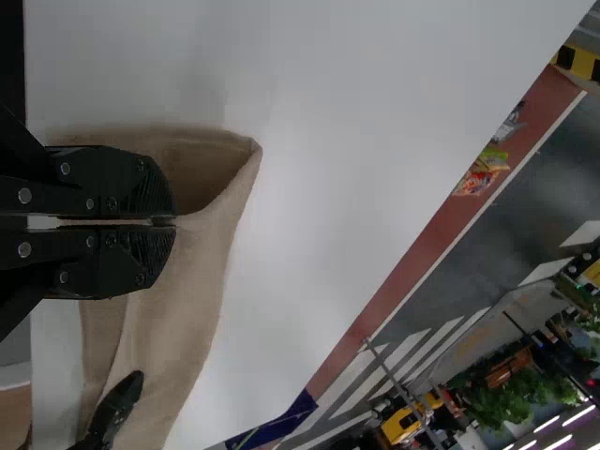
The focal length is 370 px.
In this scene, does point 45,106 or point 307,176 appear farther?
point 307,176

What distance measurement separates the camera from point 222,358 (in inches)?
25.40

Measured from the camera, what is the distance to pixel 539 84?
84.68 inches

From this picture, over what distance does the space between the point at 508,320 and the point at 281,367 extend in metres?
8.464

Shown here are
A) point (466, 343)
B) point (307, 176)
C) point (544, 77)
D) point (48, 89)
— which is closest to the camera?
point (48, 89)

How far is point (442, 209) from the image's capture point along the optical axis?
103.70 inches

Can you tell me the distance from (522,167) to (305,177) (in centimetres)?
301.3

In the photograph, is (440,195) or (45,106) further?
(440,195)

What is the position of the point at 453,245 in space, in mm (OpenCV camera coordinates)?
(1371, 212, 3270)

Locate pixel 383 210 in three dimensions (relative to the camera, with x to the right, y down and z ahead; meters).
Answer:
(0.132, -0.017, 0.575)

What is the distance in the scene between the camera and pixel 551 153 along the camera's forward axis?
9.792 ft

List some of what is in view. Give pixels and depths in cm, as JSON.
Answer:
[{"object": "towel", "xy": [179, 320], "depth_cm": 47.6}]

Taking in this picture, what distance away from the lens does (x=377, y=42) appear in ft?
1.162

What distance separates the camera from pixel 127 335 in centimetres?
44.4

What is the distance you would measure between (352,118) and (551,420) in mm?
13842

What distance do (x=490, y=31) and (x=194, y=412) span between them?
810 millimetres

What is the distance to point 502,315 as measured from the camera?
705.9 cm

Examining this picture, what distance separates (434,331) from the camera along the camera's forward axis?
17.368ft
